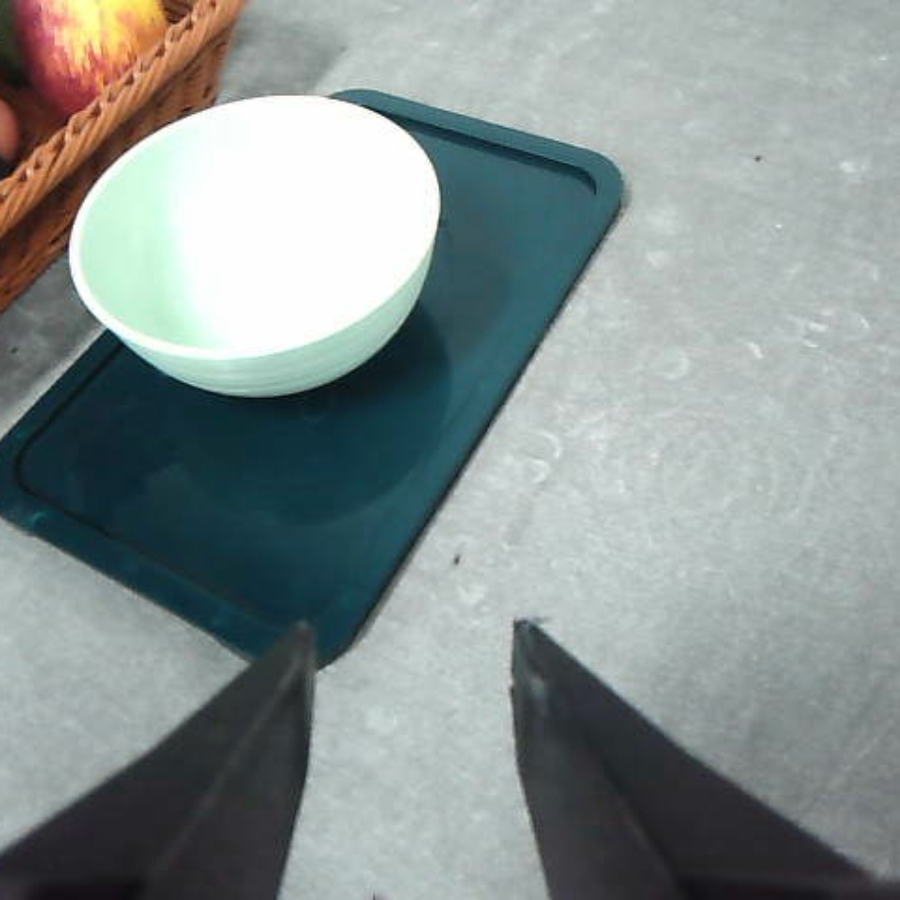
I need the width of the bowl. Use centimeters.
13.0
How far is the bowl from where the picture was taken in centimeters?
35.8
